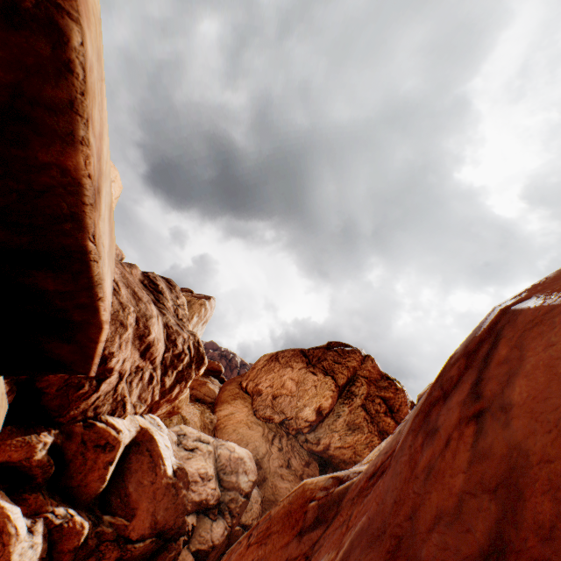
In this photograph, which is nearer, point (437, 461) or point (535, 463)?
point (535, 463)

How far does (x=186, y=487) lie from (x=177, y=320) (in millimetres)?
11970

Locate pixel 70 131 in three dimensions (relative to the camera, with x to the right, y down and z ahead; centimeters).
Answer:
(-70, -50, 94)

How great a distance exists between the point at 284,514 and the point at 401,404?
1138 inches

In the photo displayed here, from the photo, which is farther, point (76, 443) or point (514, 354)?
point (76, 443)

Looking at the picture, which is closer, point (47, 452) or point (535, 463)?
point (535, 463)

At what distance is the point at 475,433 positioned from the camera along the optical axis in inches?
97.7

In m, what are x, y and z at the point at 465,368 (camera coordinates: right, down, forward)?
(2.28, 1.09, 3.46)

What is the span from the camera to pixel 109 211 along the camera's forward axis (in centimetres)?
164

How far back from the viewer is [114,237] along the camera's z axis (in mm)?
1919

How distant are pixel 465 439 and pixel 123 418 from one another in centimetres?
1832

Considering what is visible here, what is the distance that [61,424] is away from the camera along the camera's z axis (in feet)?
43.9

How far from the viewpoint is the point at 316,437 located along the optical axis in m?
32.2

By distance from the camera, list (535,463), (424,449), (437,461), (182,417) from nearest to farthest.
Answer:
(535,463) → (437,461) → (424,449) → (182,417)

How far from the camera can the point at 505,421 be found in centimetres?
221

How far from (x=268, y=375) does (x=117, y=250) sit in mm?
23776

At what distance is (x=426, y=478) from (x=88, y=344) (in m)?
3.30

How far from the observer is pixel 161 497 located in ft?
47.6

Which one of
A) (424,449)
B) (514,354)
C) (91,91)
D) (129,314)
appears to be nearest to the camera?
(91,91)

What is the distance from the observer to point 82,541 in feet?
38.9

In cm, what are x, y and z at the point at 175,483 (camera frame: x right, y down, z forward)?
(-576, 1116, 1542)

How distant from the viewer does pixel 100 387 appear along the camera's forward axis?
1463cm

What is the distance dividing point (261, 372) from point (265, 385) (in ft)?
7.14
